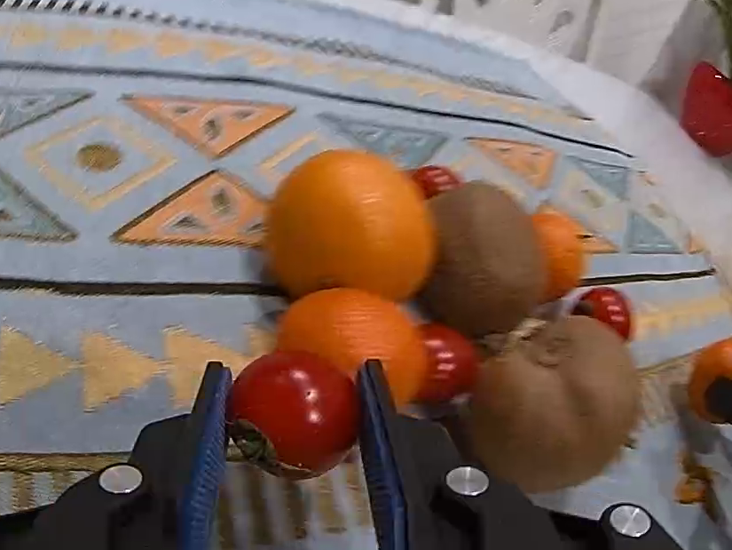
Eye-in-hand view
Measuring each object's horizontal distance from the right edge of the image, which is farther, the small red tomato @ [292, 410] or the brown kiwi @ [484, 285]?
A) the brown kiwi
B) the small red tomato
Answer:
B)
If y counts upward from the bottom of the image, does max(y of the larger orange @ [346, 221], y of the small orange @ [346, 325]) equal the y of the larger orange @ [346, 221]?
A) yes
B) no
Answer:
A)
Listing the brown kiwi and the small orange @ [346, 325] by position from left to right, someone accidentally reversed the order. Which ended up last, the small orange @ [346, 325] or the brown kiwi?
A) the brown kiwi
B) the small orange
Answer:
B)
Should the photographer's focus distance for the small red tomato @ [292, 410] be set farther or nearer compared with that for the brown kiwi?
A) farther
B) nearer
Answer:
B)
